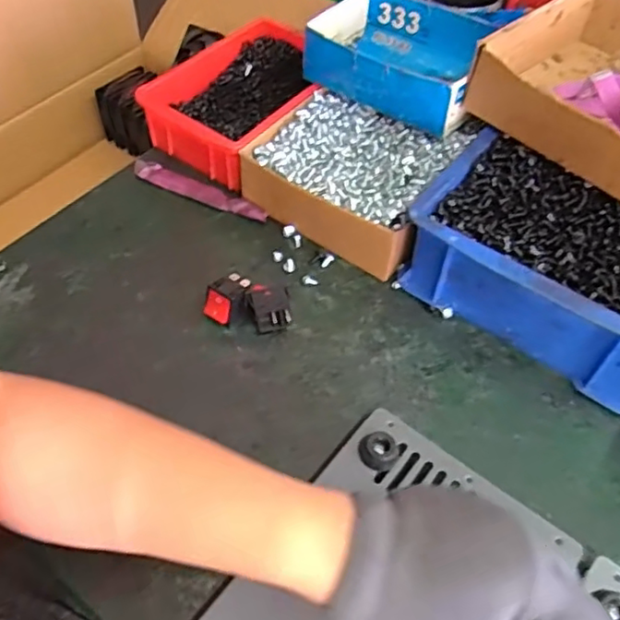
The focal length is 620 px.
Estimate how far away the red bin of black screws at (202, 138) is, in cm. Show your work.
Edge pixels: (276, 22), (175, 158)
True span ≈ 16.9 cm
Span in pixels = sqrt((276 - 175)^2 + (158 - 22)^2) = 169 px
Distance from the camera = focal length * true span / span in pixels = 620 * 16.9 / 169 = 62.0 cm
